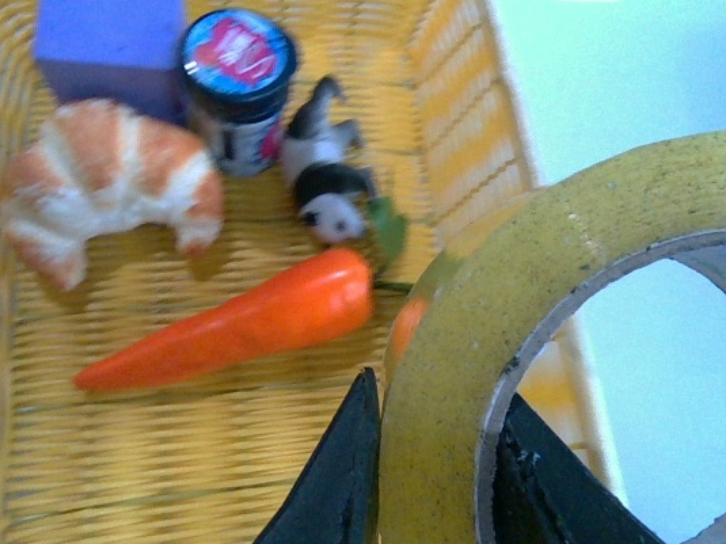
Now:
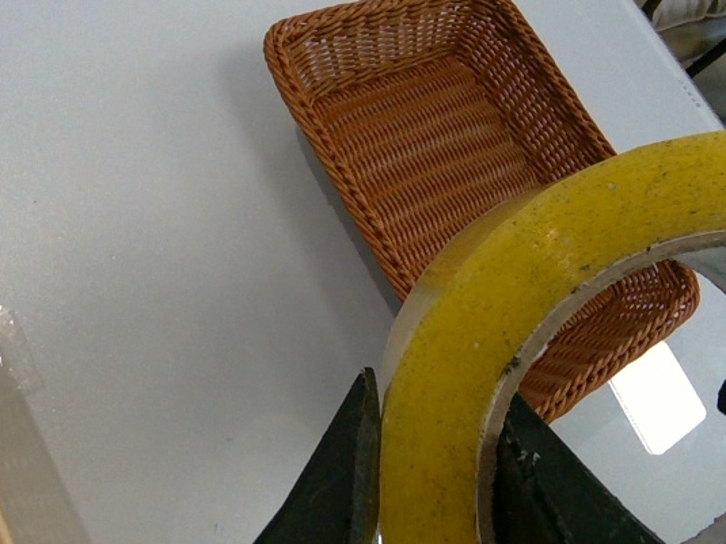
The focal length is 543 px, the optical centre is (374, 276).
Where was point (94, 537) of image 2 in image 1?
hidden
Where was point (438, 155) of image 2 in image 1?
out of view
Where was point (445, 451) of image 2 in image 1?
moved
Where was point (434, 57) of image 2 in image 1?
out of view
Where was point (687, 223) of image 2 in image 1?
moved
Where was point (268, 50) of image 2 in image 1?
out of view
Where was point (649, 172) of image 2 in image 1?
moved
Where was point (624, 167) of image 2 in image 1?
moved
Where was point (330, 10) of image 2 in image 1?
out of view
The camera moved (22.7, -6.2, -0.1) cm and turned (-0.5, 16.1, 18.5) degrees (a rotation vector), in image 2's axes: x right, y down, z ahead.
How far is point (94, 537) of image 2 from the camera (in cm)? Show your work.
Match in image 1: hidden, so can't triangulate
Depth ≈ 30.6 cm
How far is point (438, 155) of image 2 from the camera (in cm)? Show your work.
Match in image 1: out of view, so can't triangulate
Depth ≈ 47.4 cm
